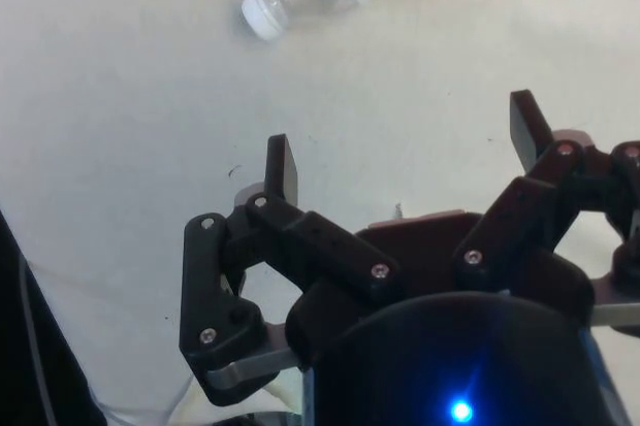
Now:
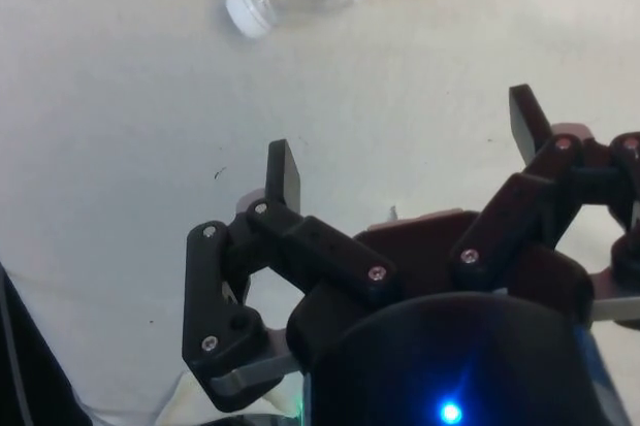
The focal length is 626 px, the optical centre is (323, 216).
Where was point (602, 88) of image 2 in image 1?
[597, 89]
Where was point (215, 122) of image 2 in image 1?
[229, 120]
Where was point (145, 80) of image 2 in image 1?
[164, 80]
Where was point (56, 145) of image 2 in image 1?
[80, 142]
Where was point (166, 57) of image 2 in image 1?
[185, 58]
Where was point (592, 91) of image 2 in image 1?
[587, 92]
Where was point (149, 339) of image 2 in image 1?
[163, 336]
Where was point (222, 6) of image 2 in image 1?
[238, 9]
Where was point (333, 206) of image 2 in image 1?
[341, 204]
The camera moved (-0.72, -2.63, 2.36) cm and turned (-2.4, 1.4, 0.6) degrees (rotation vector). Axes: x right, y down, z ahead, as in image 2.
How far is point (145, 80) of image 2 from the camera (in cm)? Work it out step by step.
Same point in image 1: (164, 80)
Lens distortion: small
Without the rotation = (164, 80) rotated by (2.4, -1.4, -0.6) degrees = (144, 53)
Disparity in y = 53 − 80 = -27 px
Pixels from centre = 53 − 216 = -163 px
Depth = (focal length × move down − pixels from centre × move ahead) ÷ disparity = (626 × (-2.63) − (-163) × 2.36) ÷ (-27) = (-1646.38 − (-384.68)) ÷ (-27) = -1261.7 ÷ (-27) = 46.7 cm
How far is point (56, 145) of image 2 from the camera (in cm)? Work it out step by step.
Same point in image 1: (80, 142)
Lens distortion: small
Without the rotation = (80, 142) rotated by (2.4, -1.4, -0.6) degrees = (60, 117)
Disparity in y = 117 − 145 = -28 px
Pixels from centre = 117 − 216 = -99 px
Depth = (focal length × move down − pixels from centre × move ahead) ÷ disparity = (626 × (-2.63) − (-99) × 2.36) ÷ (-28) = (-1646.38 − (-233.64)) ÷ (-28) = -1412.74 ÷ (-28) = 50.5 cm
